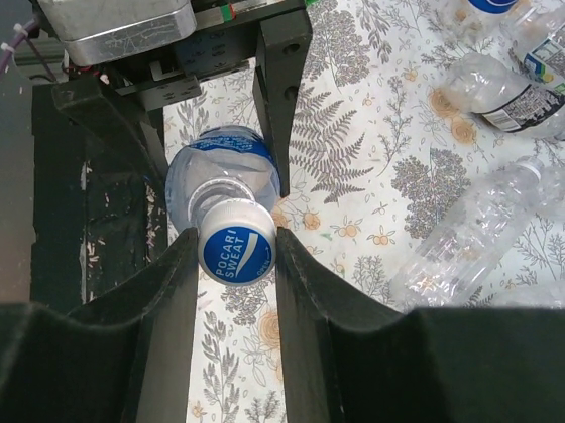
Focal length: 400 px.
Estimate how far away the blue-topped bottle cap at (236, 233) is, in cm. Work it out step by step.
True size: about 3.1 cm
Opposite edges: (235, 284), (238, 199)
Apparent size = sqrt((238 - 235)^2 + (284 - 199)^2) = 85 px
Depth = focal length * true size / apparent size = 400 * 3.1 / 85 = 14.6 cm
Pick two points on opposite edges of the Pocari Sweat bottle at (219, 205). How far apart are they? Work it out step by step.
True size: about 5.9 cm
Opposite edges: (167, 205), (273, 205)
Apparent size = 273 - 167 = 106 px
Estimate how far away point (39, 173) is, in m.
0.44
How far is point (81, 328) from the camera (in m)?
0.04
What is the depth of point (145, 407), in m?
0.06
